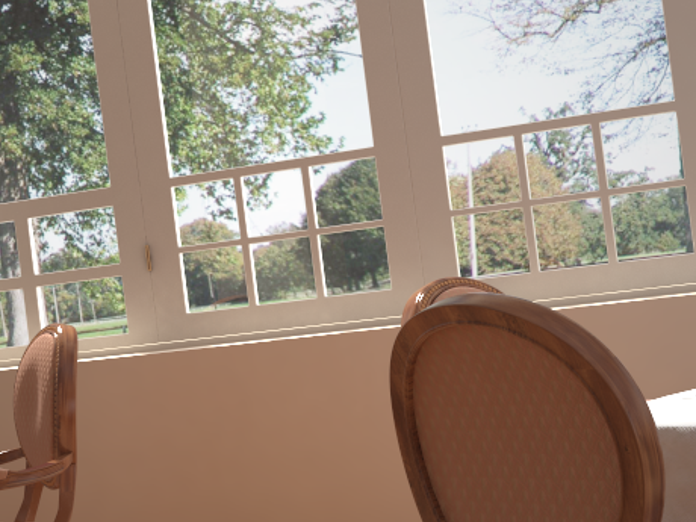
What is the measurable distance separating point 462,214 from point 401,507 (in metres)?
0.84

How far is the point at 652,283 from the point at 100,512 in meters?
1.72

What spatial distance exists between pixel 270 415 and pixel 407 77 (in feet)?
3.40

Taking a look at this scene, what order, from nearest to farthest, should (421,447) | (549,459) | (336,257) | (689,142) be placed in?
(549,459)
(421,447)
(689,142)
(336,257)

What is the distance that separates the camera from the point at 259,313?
3.97 metres

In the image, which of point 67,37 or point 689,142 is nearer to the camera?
point 689,142

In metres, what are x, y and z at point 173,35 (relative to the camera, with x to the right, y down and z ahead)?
(-0.53, -0.68, 4.02)

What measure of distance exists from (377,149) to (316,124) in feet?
0.65

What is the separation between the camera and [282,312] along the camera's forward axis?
3.95 metres

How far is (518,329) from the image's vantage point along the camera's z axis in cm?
155

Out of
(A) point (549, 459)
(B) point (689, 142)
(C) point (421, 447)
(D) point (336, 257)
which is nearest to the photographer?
(A) point (549, 459)

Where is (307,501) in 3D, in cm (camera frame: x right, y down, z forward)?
(-11, 68, 379)

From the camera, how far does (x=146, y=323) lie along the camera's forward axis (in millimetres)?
4058

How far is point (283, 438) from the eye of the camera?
3801mm

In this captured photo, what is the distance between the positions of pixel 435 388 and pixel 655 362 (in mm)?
1950

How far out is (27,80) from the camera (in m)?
4.15

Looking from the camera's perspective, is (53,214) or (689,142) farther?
(53,214)

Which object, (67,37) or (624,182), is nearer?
(624,182)

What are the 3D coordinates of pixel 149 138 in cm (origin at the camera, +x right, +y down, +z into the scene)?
(-60, -37, 404)

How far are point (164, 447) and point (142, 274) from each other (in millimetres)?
535

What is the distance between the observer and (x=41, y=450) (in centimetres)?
328

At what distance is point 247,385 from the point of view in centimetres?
382

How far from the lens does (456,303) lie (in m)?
1.60
